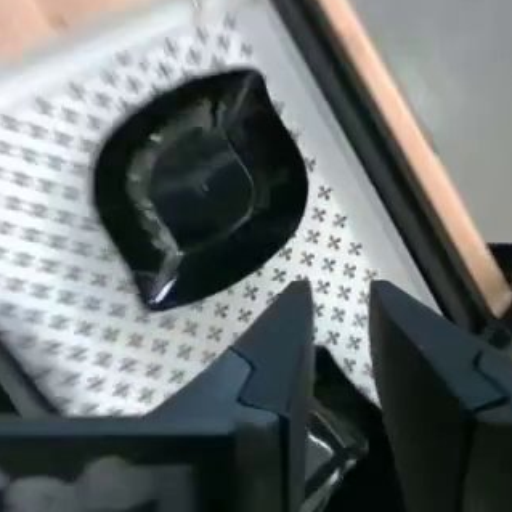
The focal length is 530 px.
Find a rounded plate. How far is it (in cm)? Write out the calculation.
Pixel: (199, 183)
Edges: (108, 234), (293, 141)
Size in pixels = √((293 - 108)² + (234 - 141)²) = 207 px
True size ≈ 8.8 cm
Distance from the camera = focal length × true size / size in pixels = 530 × 8.8 / 207 = 22.5 cm
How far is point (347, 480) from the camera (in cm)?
23.5
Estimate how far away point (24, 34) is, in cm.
23.8
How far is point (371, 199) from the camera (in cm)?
26.3
